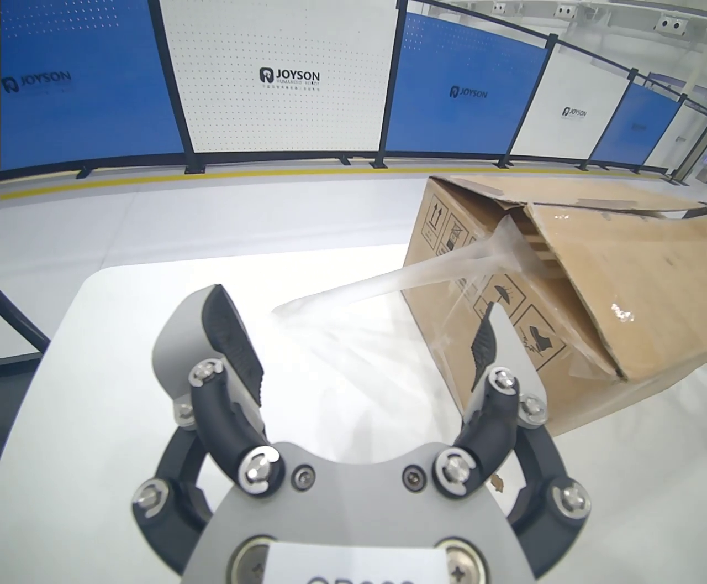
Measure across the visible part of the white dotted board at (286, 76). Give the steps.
True size ≈ 143.6 cm
Endpoints: (175, 76), (388, 76)
Size in pixels = 388 - 175 = 213 px
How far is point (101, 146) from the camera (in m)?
1.640
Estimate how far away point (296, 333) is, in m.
0.318
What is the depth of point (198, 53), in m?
1.495
